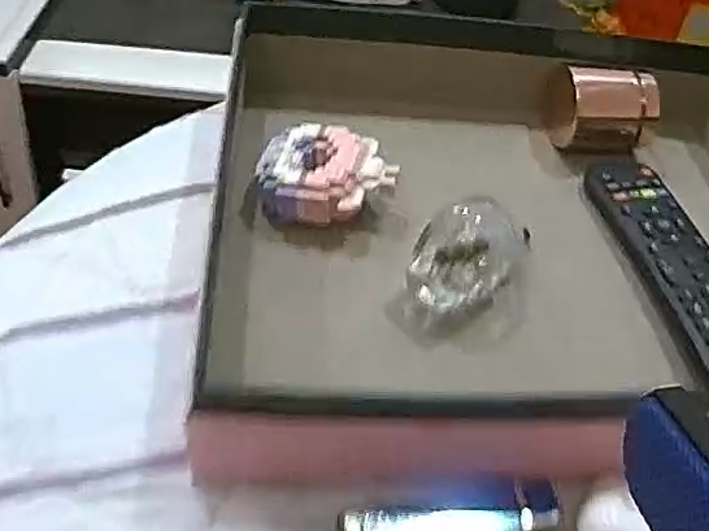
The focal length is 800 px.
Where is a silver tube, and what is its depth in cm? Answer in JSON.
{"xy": [438, 526], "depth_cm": 25.2}
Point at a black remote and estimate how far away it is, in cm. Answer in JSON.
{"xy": [684, 273], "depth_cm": 33.6}
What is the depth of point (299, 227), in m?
0.366
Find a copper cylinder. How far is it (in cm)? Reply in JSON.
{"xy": [607, 107], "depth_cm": 39.3}
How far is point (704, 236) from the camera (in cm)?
37.6
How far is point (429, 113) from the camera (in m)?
0.435
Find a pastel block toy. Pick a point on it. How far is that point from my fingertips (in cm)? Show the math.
Where the fingertips would meet: at (286, 373), depth ~ 13.1 cm
Pastel block toy: at (323, 175), depth ~ 35.3 cm
Ahead = object depth - fingertip depth = 35.3 - 13.1 = 22.2 cm
Right of the fingertips ~ 1.6 cm
Down from the fingertips ~ -3.0 cm
Distance = sqrt(ahead**2 + right**2 + down**2) = sqrt(22.2**2 + 1.6**2 + (-3.0)**2) = 22.5 cm
